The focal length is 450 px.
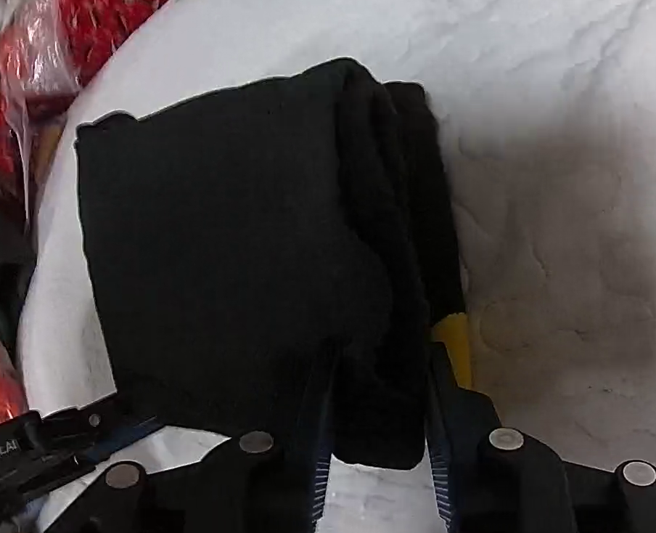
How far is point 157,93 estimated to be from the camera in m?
0.355

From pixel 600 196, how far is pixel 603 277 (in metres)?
0.024

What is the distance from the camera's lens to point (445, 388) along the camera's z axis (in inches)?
3.99

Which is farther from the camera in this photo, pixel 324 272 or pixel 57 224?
pixel 57 224

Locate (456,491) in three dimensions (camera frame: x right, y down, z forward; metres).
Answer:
(0.023, 0.042, 0.073)

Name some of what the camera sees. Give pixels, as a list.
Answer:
- pants [234, 237]
- yellow tag [457, 346]

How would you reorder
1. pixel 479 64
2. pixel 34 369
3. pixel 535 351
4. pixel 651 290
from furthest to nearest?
pixel 34 369
pixel 479 64
pixel 535 351
pixel 651 290

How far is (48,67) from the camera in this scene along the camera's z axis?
0.635 metres

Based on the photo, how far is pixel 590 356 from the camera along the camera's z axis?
0.108 m

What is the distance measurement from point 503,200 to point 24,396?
679 millimetres

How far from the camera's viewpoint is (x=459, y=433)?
0.086 m

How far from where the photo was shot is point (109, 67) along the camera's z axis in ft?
1.989

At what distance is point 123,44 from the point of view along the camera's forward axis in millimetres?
605

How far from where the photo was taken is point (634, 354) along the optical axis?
3.90 inches

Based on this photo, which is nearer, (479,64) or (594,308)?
(594,308)

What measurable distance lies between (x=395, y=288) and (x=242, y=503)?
0.079 metres

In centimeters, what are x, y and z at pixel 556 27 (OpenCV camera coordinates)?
(8.0, -8.6, 12.9)
